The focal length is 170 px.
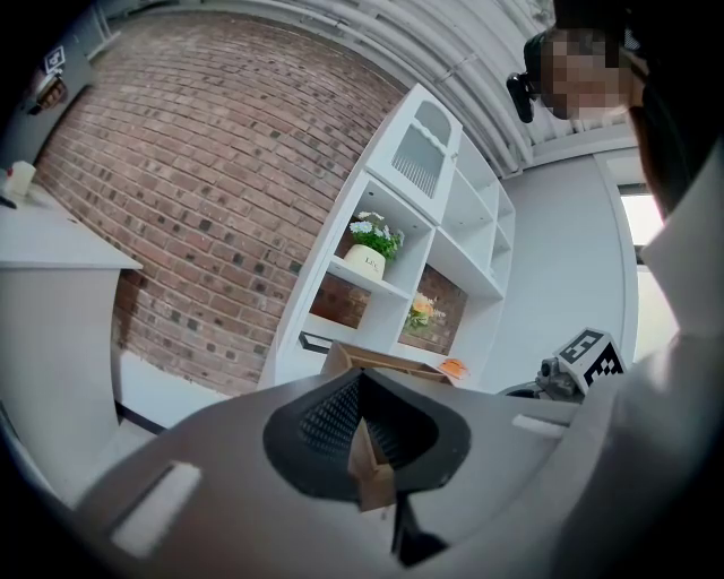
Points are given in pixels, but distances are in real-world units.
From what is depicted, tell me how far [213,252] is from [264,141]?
50.1cm

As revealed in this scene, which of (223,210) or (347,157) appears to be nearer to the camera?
(223,210)

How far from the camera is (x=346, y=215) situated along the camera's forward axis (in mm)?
393

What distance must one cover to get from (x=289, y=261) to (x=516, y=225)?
64.01 inches

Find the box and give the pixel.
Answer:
(378, 362)

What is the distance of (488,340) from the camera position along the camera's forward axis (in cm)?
82.1

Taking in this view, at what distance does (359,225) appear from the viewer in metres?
0.447

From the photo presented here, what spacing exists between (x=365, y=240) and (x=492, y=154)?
168.0 cm

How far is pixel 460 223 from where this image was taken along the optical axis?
35.09 inches

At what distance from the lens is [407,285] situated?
0.521 m

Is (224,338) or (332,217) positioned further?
(224,338)

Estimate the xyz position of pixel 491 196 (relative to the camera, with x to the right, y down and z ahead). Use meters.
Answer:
(0.766, -0.531, 0.797)

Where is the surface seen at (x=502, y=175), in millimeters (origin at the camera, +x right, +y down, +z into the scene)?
(1380, -1079, 1212)

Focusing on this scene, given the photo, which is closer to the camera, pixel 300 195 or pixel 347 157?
pixel 300 195

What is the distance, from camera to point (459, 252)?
0.615 metres

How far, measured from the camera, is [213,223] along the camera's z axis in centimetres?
49.1

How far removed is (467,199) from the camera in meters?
0.705

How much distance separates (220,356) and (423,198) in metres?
0.927
